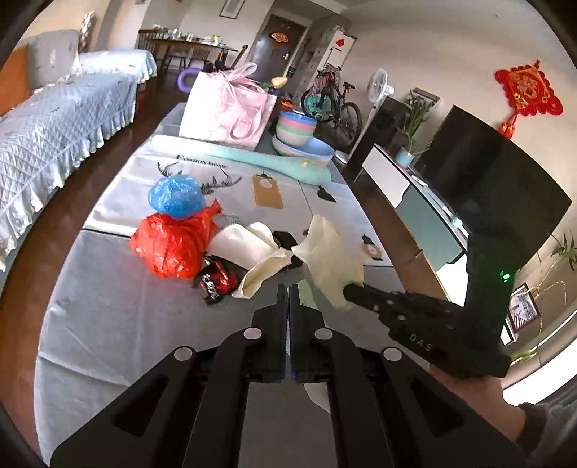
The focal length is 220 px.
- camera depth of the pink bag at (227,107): 0.400 m
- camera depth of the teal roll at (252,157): 0.501 m
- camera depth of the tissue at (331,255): 0.217 m
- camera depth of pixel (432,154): 1.273 m
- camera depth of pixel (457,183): 1.094 m
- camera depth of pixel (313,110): 3.120 m
